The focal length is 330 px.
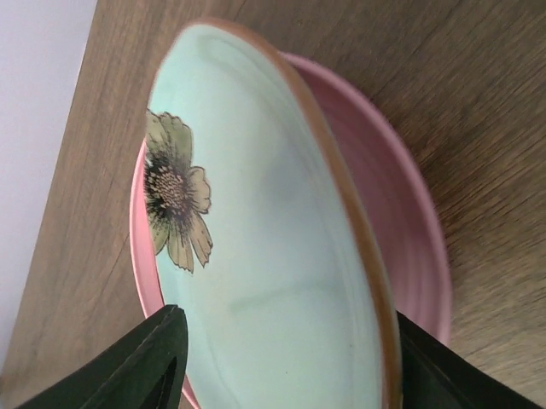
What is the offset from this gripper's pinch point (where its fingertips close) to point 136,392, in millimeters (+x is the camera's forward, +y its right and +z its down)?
(-27, -29, 4)

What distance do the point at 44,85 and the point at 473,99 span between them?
0.406m

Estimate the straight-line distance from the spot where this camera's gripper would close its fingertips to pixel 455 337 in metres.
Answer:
0.079

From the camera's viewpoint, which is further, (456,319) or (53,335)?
(53,335)

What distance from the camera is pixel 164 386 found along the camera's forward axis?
8.3 cm

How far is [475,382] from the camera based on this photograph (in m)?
0.056

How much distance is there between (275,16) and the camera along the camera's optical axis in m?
0.169

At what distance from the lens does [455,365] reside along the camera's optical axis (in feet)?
0.198

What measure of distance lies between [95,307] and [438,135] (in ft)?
1.203

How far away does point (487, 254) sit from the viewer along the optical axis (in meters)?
0.118

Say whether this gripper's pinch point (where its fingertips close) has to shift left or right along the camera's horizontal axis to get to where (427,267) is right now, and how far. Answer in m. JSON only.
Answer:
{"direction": "right", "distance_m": 0.060}

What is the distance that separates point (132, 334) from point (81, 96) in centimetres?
33.1

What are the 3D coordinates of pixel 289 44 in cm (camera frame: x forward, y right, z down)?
(16.4, 0.9, -7.9)

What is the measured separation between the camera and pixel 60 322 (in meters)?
0.438

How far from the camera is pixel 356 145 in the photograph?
145 millimetres

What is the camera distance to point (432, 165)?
128 mm

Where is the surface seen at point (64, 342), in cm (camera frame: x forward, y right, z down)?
(43.5, -27.3, 18.2)

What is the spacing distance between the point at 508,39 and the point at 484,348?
109mm

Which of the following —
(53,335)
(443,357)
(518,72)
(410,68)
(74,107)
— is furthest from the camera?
(53,335)

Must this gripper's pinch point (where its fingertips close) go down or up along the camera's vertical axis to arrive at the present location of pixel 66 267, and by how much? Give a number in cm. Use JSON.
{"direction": "down", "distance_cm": 4.4}

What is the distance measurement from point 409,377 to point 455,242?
0.229 ft

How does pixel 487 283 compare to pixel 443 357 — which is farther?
pixel 487 283

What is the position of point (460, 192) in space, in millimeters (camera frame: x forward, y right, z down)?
(122, 70, -4)

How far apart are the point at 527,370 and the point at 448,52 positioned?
4.55 inches

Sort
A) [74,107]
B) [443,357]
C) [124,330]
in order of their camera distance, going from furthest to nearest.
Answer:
[74,107]
[124,330]
[443,357]

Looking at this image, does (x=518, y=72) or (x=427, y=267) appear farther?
(x=427, y=267)

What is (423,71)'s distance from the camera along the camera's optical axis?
0.126 metres
